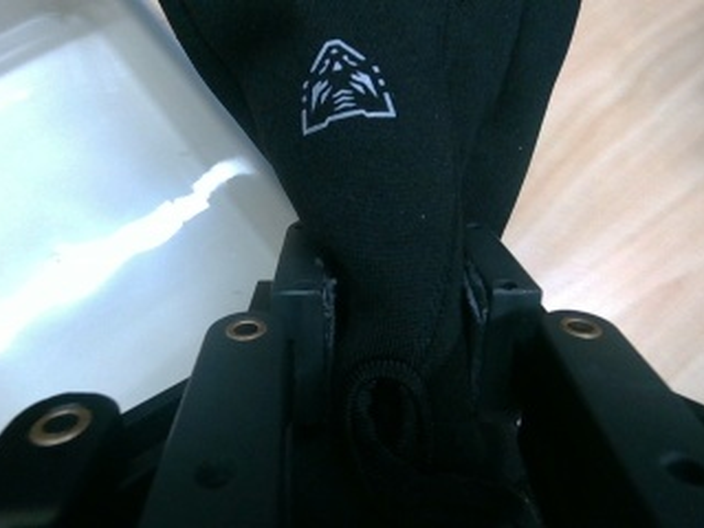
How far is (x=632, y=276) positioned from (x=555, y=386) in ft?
0.846

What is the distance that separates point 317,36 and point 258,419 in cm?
7.0

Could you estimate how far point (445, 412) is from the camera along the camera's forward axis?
0.279ft

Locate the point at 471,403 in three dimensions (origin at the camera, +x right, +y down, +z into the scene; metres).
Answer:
(0.022, 0.025, 0.086)

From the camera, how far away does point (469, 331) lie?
0.087 metres

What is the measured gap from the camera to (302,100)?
0.297ft

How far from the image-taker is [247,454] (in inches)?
2.05

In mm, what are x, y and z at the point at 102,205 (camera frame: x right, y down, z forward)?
(-130, -30, 248)

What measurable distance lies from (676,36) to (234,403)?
398 millimetres

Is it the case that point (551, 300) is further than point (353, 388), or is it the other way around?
point (551, 300)

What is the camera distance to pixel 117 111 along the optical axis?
10.24 inches

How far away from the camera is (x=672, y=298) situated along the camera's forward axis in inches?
11.25

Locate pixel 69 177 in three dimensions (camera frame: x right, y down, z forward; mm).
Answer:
(-148, -46, 249)

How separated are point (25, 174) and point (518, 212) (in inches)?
10.66

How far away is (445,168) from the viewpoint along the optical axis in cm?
8.8

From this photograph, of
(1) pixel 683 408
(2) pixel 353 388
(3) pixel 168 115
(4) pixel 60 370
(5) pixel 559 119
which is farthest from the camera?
(5) pixel 559 119

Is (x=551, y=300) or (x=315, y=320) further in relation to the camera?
(x=551, y=300)

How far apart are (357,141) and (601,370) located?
0.054 m

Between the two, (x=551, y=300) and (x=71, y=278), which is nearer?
(x=71, y=278)

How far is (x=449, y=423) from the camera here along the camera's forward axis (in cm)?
8.5

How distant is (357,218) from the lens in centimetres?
8.6

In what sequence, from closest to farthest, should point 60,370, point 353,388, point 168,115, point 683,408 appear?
point 683,408 < point 353,388 < point 60,370 < point 168,115

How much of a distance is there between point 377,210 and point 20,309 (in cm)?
22.4
